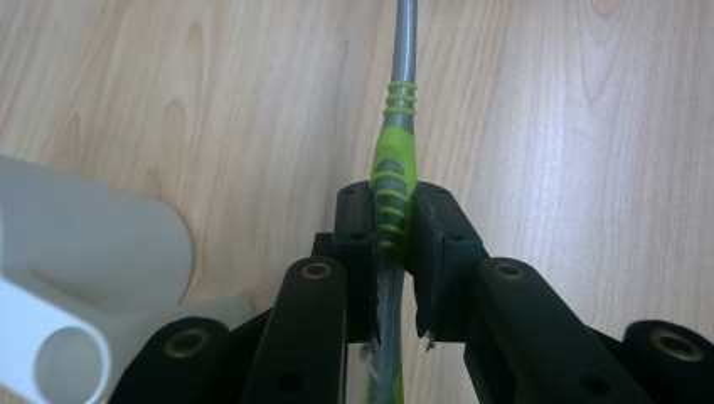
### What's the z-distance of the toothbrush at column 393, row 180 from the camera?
0.096 m.

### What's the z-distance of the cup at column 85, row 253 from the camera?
0.124 m.

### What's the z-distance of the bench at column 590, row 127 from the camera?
0.176 m.

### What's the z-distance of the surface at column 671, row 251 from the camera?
0.162 m.

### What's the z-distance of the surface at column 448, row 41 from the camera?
0.193 m.

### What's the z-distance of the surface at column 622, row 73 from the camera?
0.178 m.

